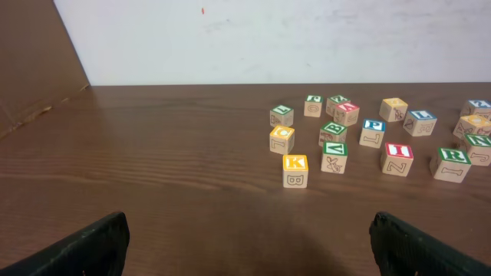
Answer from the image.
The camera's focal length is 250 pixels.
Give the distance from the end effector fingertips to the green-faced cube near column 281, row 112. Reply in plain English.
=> The gap between the jaw tips and the green-faced cube near column 281, row 112 is about 337 millimetres.
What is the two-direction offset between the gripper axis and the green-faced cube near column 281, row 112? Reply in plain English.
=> The alignment correction needed for the green-faced cube near column 281, row 112 in the gripper frame is 58 millimetres right and 73 millimetres down.
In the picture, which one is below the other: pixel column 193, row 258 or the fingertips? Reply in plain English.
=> Pixel column 193, row 258 appears below the fingertips in the picture.
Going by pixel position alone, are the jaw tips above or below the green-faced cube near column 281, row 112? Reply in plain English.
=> In the image, the jaw tips are below the green-faced cube near column 281, row 112.
